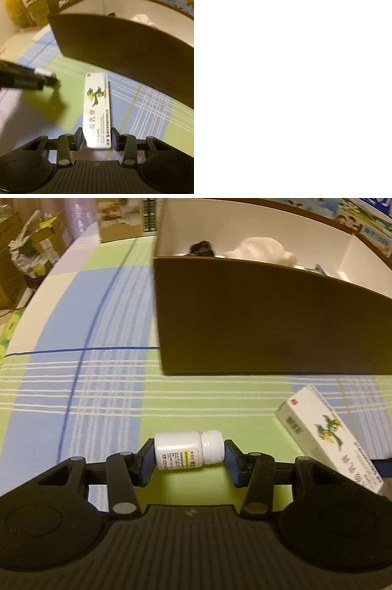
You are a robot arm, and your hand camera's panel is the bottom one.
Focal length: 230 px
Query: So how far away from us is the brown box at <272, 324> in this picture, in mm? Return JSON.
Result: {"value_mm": 159}
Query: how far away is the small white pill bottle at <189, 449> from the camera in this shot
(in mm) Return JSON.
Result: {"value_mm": 142}
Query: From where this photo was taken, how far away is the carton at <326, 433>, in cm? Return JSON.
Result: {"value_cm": 16.5}
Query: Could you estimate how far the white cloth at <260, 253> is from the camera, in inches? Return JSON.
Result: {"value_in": 10.9}
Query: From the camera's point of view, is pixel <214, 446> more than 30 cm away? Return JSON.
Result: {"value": false}
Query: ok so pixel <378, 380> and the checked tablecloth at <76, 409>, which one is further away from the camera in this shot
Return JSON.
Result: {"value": "pixel <378, 380>"}
